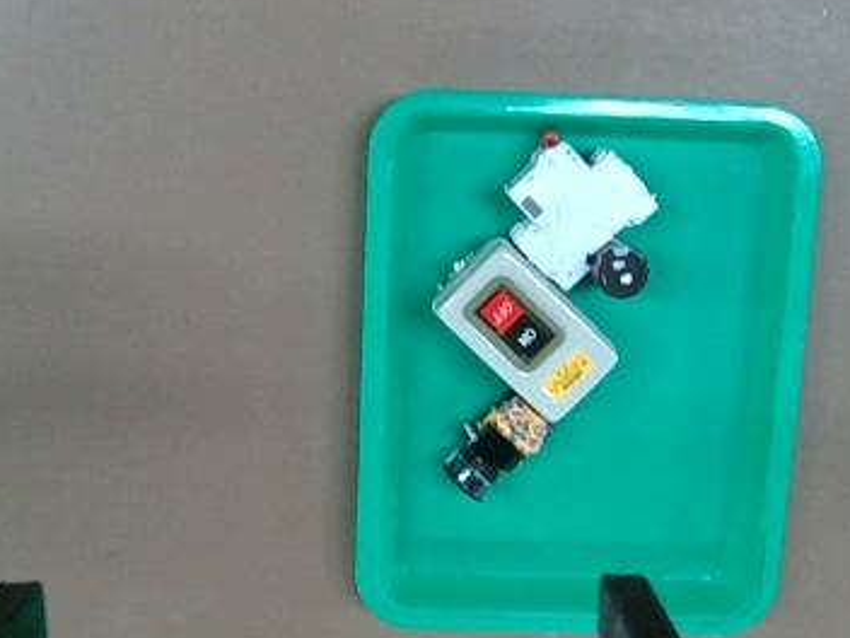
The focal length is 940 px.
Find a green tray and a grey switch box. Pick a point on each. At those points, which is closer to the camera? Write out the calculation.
Green tray: pixel (742, 378), depth ≈ 58.3 cm
Grey switch box: pixel (525, 332), depth ≈ 52.7 cm
Depths: 52.7 < 58.3
Closer: grey switch box
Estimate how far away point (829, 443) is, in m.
0.593
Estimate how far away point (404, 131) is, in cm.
54.2
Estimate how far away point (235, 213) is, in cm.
57.0
